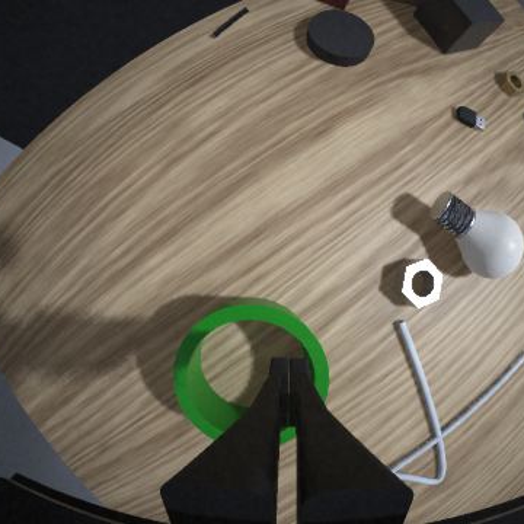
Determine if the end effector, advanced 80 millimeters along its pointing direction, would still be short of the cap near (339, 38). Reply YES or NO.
YES

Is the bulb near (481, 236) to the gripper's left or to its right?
I'm going with right.

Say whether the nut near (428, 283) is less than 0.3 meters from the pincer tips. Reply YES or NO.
YES

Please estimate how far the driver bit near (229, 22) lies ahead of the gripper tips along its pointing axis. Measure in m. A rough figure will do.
0.13 meters.

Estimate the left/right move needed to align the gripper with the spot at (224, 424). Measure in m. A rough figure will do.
My estimate is 0.04 meters to the left.

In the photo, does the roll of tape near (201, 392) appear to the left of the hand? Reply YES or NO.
YES

